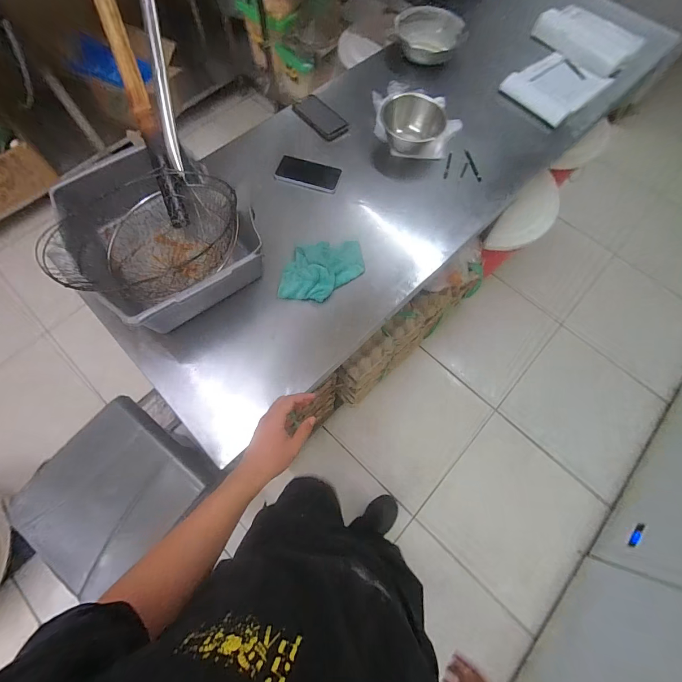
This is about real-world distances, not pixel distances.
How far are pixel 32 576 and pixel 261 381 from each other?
1.386m

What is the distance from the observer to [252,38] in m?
1.855

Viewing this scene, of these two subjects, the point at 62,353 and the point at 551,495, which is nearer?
the point at 551,495

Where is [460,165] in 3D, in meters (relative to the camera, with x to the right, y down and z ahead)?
(0.329, -0.485, 0.900)

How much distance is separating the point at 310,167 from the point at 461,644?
1.568 m

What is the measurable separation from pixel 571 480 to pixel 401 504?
717 millimetres

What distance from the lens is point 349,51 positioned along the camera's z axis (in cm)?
150.6

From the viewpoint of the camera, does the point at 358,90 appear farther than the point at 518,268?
No

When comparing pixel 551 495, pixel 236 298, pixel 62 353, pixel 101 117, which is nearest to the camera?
pixel 236 298

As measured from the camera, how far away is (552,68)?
1.063m

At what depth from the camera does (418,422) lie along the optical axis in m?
1.497

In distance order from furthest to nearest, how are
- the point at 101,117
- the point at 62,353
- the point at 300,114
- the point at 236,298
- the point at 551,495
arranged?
1. the point at 101,117
2. the point at 62,353
3. the point at 551,495
4. the point at 300,114
5. the point at 236,298

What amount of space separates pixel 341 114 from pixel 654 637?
1620 mm

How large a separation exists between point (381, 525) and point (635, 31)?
201.2 centimetres

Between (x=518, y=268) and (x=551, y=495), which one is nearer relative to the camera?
(x=551, y=495)

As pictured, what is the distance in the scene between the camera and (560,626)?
3.506ft

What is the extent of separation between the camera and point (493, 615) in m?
1.158

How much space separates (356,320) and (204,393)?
13.94 inches

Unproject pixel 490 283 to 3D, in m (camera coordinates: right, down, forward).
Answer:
(0.728, -0.281, 1.584)

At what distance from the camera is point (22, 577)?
121.2cm

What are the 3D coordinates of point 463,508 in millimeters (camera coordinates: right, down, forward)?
(514, 700, 1366)

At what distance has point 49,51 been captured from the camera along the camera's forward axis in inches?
56.35

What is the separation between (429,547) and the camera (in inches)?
50.35
